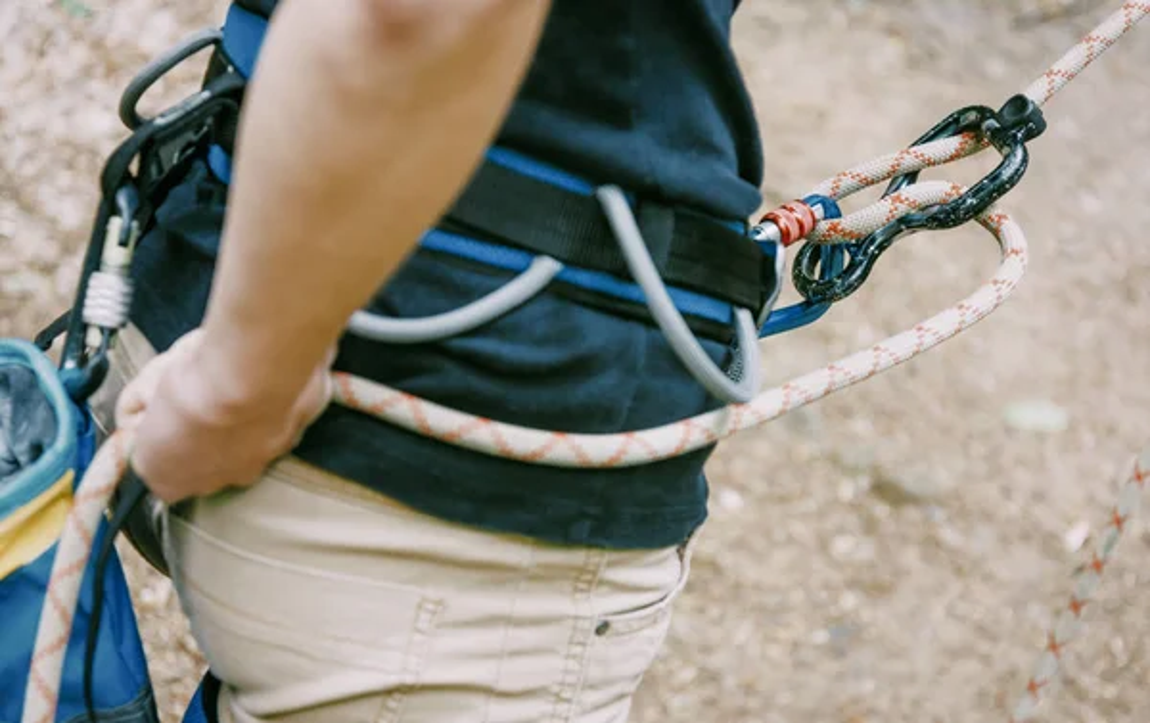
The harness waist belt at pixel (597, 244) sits 0.809 m from the camera.
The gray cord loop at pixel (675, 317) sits 0.807 m from the camera.
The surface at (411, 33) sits 0.632 m from the camera.
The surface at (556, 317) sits 0.810 m from the camera.
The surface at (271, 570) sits 0.834 m from the camera.
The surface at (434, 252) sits 0.798 m from the camera.
